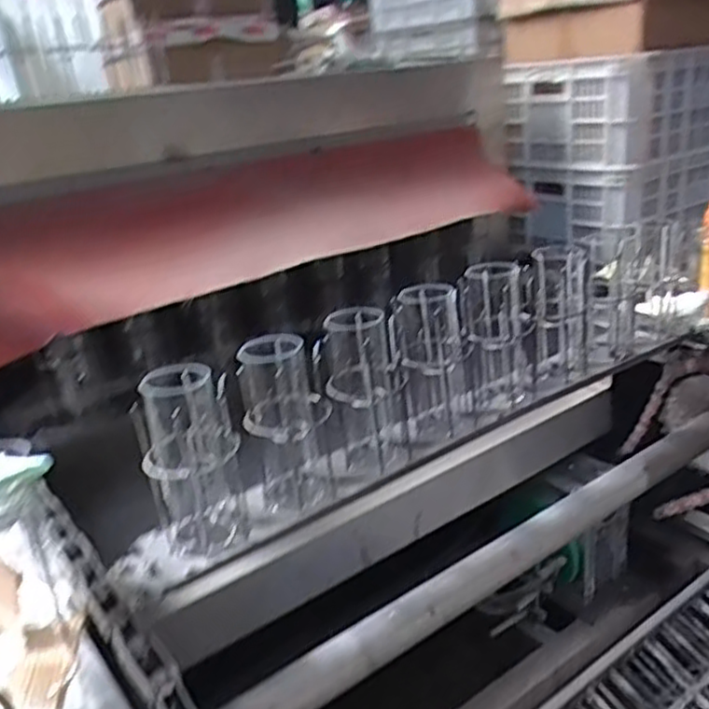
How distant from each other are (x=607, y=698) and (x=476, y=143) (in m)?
1.07

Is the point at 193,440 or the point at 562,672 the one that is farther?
the point at 562,672

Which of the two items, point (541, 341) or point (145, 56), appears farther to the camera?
point (145, 56)

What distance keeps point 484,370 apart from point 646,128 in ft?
3.09

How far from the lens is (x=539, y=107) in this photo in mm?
1741

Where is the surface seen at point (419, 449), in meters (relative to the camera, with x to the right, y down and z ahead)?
(0.078, 0.115, 0.881)

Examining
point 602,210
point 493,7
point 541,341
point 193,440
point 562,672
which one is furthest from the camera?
point 493,7

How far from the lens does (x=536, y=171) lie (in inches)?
70.13

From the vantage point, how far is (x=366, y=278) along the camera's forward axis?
53.79 inches

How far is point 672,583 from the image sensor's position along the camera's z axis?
146.6cm

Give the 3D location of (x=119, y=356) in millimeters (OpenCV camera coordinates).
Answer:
(-353, 4, 1095)

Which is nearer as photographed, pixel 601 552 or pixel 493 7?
pixel 601 552

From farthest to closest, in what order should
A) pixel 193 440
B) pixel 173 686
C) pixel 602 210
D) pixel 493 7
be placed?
pixel 493 7 > pixel 602 210 > pixel 193 440 > pixel 173 686

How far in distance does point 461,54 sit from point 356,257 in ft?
2.84

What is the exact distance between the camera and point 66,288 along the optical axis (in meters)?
1.03

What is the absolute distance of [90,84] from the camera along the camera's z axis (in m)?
2.09

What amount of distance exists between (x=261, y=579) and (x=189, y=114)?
2.807ft

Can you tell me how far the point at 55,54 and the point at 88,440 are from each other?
1.24 m

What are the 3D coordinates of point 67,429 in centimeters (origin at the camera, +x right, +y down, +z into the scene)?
(-42.3, 11.1, 107.4)

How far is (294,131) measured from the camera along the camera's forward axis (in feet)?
4.74

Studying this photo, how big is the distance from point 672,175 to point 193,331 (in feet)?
3.91

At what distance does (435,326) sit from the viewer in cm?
92.6

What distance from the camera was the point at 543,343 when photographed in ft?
3.59
